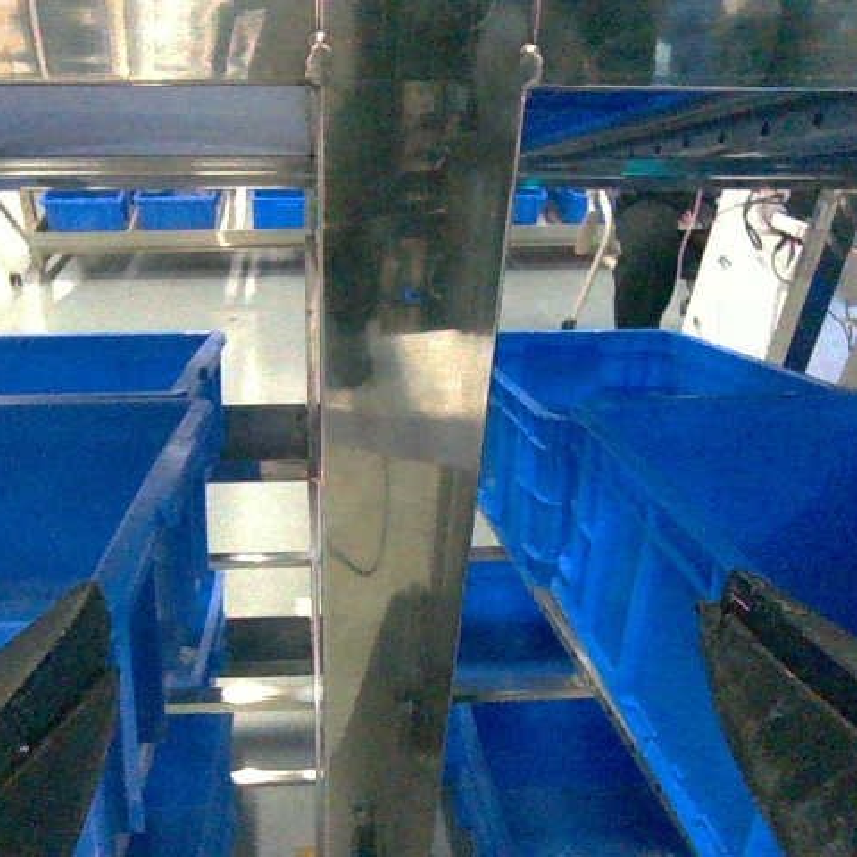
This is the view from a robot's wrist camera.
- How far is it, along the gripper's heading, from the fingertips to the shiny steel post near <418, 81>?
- 0.067 m
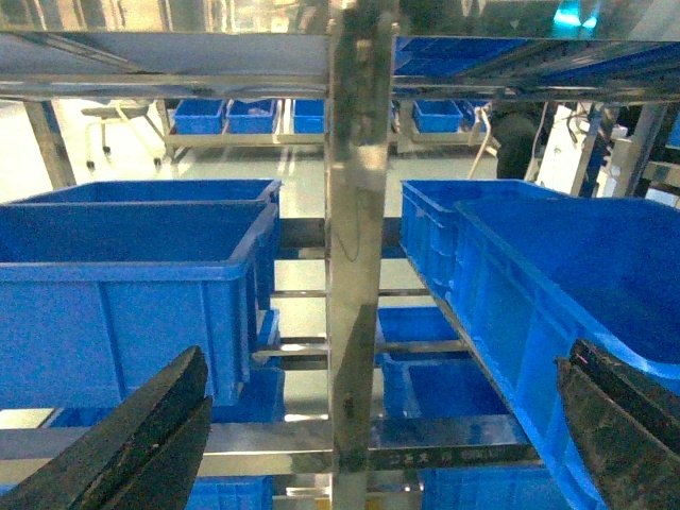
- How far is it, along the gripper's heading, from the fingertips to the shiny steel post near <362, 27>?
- 0.205 m
